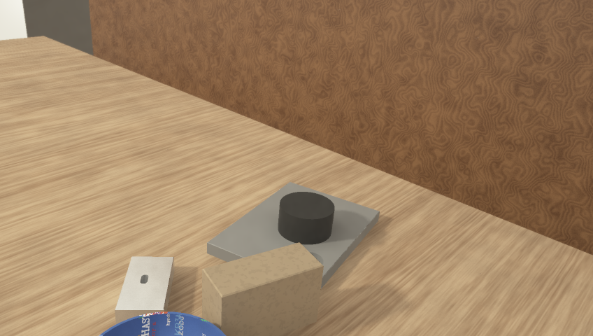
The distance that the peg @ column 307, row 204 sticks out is 2.6 centimetres.
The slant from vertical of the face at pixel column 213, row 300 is 0°.
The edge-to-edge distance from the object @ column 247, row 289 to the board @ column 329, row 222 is 0.7 centimetres.
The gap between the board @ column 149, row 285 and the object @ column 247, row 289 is 2.7 centimetres.
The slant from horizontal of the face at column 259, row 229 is 0°.
